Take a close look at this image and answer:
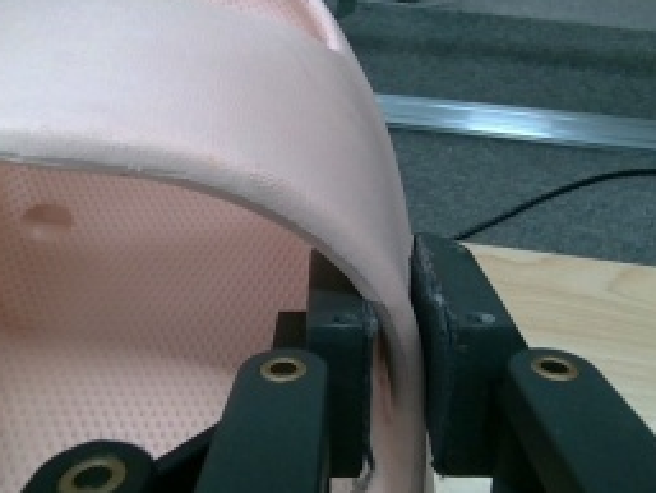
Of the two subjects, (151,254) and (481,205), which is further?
(481,205)

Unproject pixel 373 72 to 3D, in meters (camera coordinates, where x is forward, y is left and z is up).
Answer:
(1.336, -0.111, 0.417)

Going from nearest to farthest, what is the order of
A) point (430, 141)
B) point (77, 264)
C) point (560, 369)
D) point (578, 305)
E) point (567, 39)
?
point (560, 369) < point (77, 264) < point (578, 305) < point (430, 141) < point (567, 39)

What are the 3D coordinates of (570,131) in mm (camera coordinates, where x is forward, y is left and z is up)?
(1193, -527, 250)

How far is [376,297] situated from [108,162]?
0.042 m

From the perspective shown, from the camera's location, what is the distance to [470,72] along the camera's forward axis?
1302mm

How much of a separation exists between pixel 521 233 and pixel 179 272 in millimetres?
1008

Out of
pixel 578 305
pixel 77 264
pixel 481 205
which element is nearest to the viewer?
pixel 77 264

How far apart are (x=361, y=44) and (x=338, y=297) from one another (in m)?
1.398

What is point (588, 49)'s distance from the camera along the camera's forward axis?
1303mm

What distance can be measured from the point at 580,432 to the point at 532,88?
4.391 ft

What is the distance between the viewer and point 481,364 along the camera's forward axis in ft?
0.248

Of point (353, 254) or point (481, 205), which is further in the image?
point (481, 205)

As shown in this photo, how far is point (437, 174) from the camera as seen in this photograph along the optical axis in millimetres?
1174

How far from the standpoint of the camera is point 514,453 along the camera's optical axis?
0.237 feet

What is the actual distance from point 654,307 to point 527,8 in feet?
4.143

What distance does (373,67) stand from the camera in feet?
4.412

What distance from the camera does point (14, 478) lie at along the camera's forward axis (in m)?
0.137

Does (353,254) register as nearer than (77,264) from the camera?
Yes

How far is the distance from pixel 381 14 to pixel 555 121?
1.742 ft

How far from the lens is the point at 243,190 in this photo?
0.075 m

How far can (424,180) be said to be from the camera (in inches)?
46.16

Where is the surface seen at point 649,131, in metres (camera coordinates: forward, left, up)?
(1.174, -0.692, 0.247)
